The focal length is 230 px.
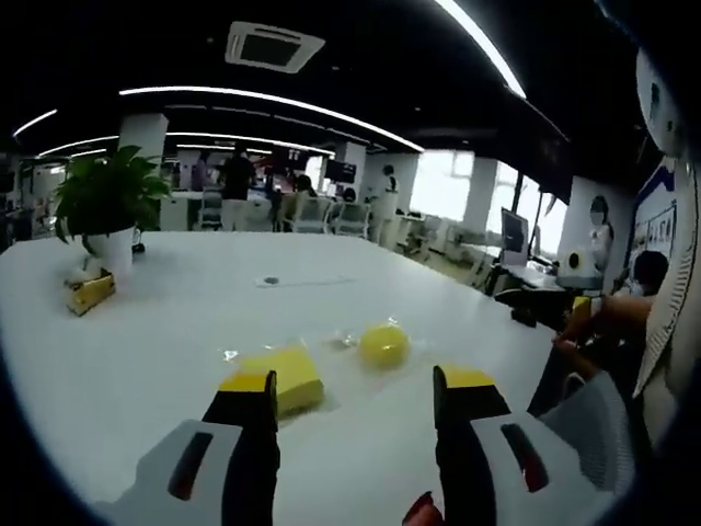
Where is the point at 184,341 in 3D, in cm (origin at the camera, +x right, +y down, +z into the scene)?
(-27.2, 12.5, 28.1)

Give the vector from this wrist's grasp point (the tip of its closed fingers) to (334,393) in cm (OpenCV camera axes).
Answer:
(-2.4, 12.5, 15.0)

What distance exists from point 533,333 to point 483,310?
0.612ft

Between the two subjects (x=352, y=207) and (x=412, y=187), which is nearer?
(x=352, y=207)

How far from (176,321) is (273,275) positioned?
0.317 meters

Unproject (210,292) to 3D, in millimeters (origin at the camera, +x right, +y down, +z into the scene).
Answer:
(-323, 65, 447)

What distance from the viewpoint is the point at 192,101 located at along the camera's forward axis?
3.098m

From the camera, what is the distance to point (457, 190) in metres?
4.934

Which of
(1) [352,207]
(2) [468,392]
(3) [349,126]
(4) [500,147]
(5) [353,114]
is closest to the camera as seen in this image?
(2) [468,392]

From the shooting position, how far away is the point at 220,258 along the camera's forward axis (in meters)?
0.651

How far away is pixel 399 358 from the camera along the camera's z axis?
0.359 m

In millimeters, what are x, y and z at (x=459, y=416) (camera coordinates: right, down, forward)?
(36, 53, 61)

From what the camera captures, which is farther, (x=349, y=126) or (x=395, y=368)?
(x=349, y=126)

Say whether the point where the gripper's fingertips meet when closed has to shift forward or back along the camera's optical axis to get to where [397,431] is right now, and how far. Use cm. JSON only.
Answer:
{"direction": "forward", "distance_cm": 10.1}

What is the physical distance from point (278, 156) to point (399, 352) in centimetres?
346.9

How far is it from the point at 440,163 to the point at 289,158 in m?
3.851

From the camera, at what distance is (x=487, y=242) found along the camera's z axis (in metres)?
4.271

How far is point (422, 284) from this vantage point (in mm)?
770

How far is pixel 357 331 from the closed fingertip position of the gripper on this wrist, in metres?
0.321

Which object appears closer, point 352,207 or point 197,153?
point 352,207

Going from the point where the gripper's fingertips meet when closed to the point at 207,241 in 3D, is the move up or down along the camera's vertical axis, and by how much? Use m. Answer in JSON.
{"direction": "up", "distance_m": 0.135}

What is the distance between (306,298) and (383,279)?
0.988 ft

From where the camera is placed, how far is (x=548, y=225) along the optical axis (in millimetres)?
3248

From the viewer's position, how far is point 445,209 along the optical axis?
17.007 feet

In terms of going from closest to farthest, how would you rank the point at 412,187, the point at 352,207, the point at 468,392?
the point at 468,392
the point at 352,207
the point at 412,187

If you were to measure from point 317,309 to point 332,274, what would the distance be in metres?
0.233

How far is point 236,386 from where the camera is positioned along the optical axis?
0.081 meters
